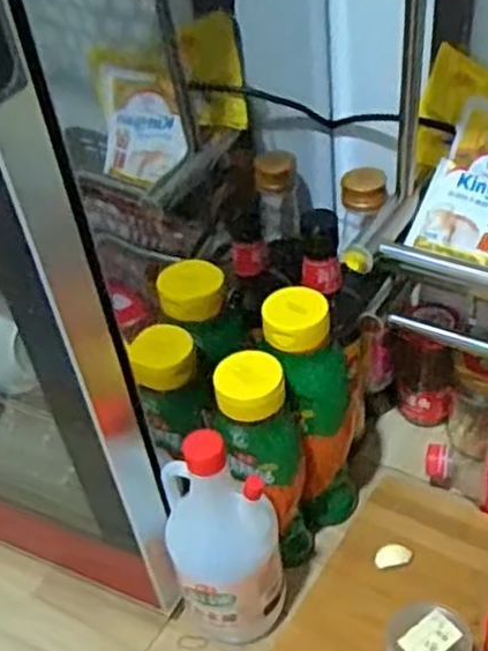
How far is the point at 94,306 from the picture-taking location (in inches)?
18.94

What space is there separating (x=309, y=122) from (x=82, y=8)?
0.695 feet

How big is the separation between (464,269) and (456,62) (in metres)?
0.16

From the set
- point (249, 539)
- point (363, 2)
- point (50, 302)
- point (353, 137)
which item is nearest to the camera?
point (50, 302)

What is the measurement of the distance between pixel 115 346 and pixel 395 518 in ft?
1.10

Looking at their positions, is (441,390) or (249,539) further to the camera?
(441,390)

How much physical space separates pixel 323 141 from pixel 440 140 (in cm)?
13.2

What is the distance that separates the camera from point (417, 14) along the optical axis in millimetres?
546

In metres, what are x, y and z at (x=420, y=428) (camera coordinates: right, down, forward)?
(0.190, 0.111, 0.826)

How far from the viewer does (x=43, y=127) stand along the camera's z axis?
1.338 feet

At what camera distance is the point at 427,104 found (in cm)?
64.2

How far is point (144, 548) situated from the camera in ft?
2.07

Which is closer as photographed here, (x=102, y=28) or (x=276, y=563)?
(x=276, y=563)

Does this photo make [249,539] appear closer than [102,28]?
Yes

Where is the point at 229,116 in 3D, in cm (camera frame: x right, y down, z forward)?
(-1.2, -19.4, 76.5)

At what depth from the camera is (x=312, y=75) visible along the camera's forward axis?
2.310 ft

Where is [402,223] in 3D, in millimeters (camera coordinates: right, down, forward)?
(128, -81, 635)

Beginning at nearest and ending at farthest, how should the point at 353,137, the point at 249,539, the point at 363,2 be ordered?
the point at 249,539, the point at 363,2, the point at 353,137

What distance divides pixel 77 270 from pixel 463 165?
335mm

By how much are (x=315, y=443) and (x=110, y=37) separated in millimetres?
405

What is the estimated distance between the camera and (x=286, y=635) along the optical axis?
64.4 centimetres

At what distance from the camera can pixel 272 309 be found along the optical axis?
61.8cm

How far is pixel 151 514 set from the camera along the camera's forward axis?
620 mm
